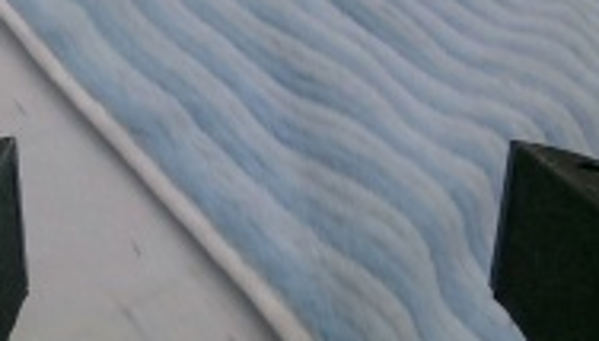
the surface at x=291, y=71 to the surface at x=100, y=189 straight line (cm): 9
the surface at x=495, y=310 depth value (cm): 19
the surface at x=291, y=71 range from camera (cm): 24
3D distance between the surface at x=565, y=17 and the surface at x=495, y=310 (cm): 18
